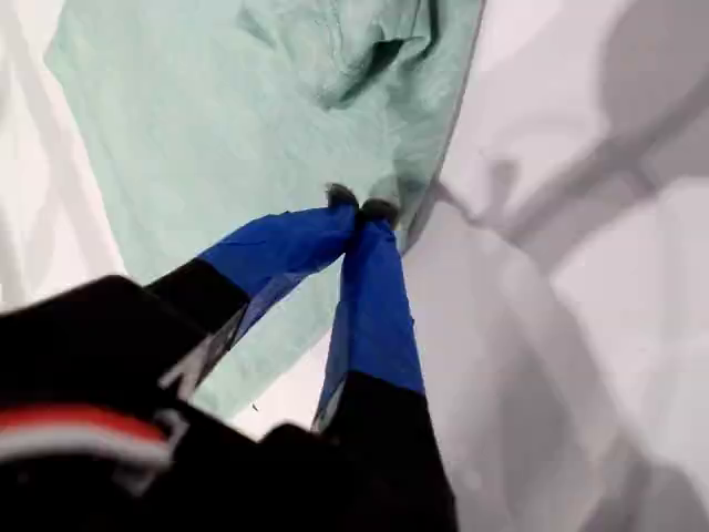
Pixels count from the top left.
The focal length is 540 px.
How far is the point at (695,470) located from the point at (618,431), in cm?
1.8 centimeters.

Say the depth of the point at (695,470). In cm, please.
12.8 centimeters.

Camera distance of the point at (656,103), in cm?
12.3 centimeters.

